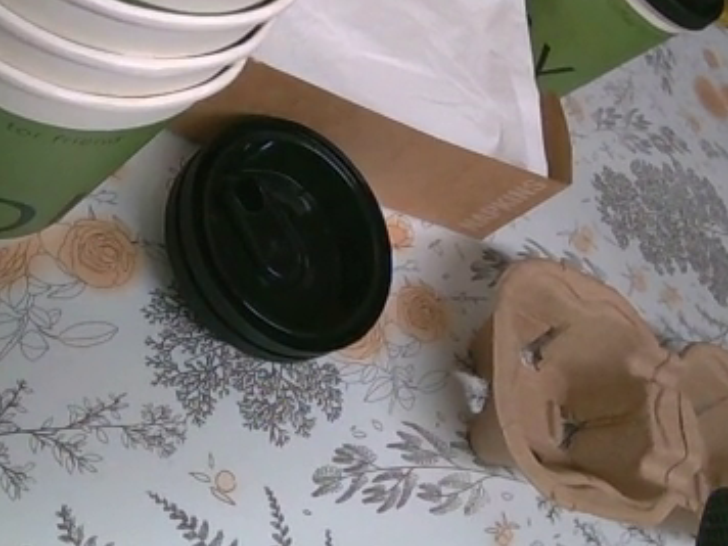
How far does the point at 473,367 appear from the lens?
14.43 inches

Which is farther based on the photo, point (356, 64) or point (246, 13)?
point (356, 64)

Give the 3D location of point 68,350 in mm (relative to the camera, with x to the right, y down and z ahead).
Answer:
(-97, 26, 255)

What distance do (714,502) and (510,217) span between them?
294 millimetres

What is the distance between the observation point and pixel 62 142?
0.18 meters

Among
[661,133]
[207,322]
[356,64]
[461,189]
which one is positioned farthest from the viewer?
[661,133]

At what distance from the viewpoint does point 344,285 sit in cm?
31.0

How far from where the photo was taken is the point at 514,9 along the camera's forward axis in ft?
1.32

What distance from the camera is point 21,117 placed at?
172 millimetres

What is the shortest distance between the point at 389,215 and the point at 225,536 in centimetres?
16.7

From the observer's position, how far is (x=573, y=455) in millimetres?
376

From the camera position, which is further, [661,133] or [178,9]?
[661,133]

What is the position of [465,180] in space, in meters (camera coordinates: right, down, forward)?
(0.044, -0.040, 0.352)

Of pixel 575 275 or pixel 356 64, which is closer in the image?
pixel 356 64

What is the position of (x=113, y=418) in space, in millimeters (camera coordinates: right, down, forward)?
(-82, 47, 256)

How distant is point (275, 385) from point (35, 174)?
131mm

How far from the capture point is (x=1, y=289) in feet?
0.81

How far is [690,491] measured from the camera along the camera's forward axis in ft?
1.21

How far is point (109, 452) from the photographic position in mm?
251

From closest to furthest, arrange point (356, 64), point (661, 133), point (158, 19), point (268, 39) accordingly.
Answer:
point (158, 19) < point (268, 39) < point (356, 64) < point (661, 133)

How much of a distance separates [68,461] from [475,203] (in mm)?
212

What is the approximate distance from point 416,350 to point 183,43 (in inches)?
8.49

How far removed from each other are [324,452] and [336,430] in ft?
0.04
